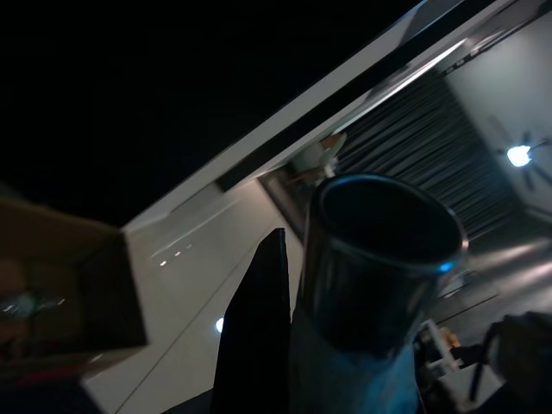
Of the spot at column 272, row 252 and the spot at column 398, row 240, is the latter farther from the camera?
no

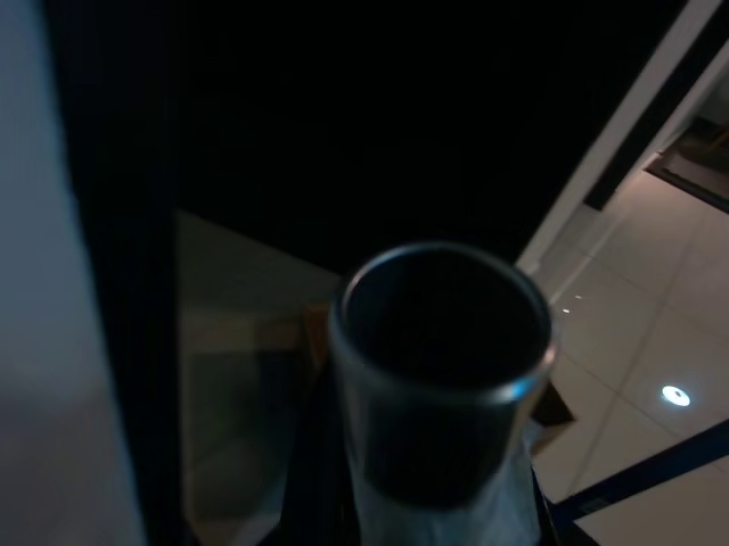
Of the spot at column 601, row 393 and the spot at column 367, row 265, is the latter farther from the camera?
no

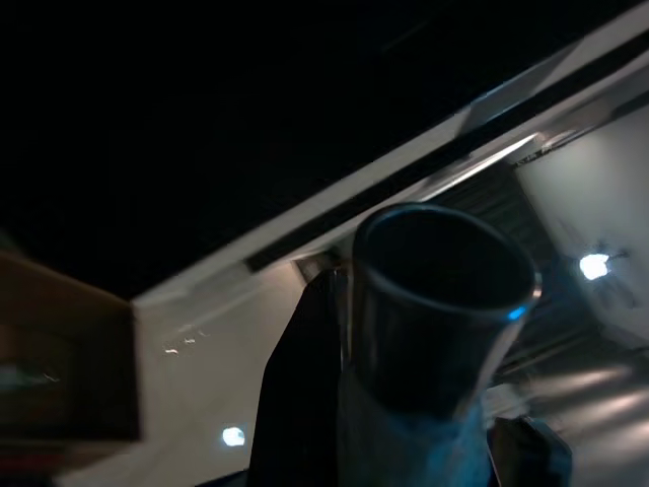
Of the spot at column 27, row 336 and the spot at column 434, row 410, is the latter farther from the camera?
no

